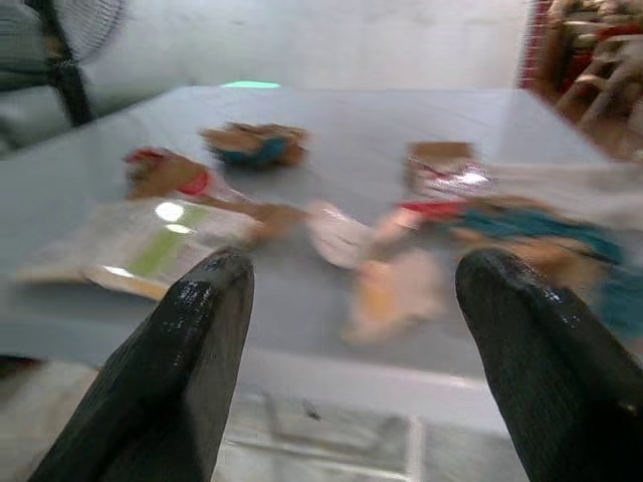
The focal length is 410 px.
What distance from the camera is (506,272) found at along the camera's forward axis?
83 mm

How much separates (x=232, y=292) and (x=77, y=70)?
101.4 centimetres

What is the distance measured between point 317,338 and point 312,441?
77.5cm

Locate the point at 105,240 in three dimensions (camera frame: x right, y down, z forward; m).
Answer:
(-0.167, 0.002, 0.314)

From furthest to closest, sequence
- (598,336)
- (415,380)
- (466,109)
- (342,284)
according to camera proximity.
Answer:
1. (466,109)
2. (342,284)
3. (415,380)
4. (598,336)

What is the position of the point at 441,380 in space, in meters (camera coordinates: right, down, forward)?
(0.063, 0.076, 0.216)

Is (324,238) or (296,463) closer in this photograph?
(324,238)

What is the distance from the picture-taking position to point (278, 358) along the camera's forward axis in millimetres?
234

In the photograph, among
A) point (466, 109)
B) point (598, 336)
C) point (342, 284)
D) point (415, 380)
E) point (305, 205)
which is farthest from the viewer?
point (466, 109)

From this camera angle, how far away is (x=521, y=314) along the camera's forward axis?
0.073 m

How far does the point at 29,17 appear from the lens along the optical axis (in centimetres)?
83.0

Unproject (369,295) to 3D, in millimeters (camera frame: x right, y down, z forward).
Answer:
(30, 37, 261)

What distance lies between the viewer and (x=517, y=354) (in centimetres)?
7.4

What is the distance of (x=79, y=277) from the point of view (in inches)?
10.69

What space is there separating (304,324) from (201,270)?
0.576 feet

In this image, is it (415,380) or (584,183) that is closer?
(415,380)

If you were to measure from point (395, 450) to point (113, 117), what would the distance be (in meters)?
0.899

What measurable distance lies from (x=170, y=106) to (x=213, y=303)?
2.845ft

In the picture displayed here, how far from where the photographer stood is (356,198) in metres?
0.414

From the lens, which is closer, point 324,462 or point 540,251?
point 540,251

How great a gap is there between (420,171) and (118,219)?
0.979 ft

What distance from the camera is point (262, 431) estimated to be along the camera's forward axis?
0.930 metres

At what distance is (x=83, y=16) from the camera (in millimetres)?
833
